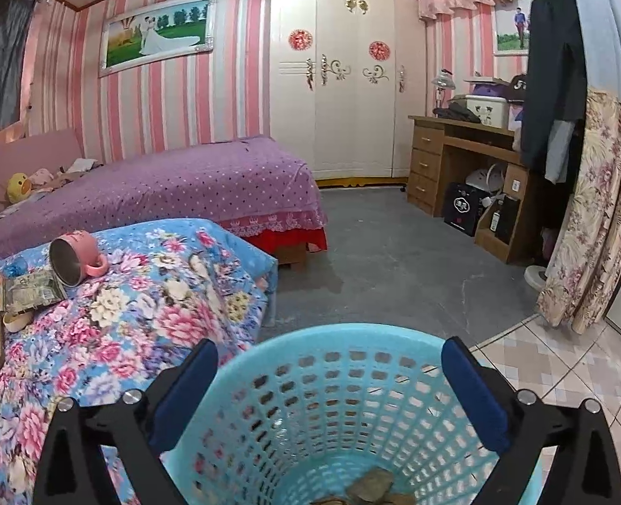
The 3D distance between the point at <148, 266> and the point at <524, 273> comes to 163 cm.
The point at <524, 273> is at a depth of 118 cm.
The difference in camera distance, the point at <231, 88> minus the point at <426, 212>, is 44 cm.
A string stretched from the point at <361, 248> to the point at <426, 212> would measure 86 cm.
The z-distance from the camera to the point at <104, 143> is 224 cm.
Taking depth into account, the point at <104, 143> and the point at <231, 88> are 154 cm apart.
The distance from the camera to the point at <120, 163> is 177 cm.
